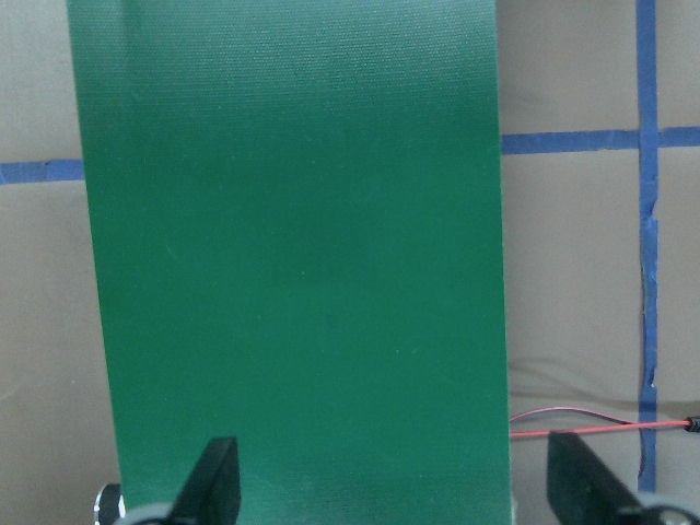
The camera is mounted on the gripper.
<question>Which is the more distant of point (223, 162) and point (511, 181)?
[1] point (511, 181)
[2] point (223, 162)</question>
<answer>[1]</answer>
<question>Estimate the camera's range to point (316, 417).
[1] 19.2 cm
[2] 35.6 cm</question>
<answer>[1]</answer>
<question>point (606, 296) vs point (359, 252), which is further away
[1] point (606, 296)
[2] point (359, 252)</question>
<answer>[1]</answer>
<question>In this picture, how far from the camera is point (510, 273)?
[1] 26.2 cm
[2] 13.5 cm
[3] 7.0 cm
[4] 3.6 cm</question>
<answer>[1]</answer>
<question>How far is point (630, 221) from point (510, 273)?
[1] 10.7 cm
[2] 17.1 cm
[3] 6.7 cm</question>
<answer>[3]</answer>
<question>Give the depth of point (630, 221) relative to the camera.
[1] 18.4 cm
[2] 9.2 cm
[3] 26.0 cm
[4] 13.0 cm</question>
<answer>[3]</answer>
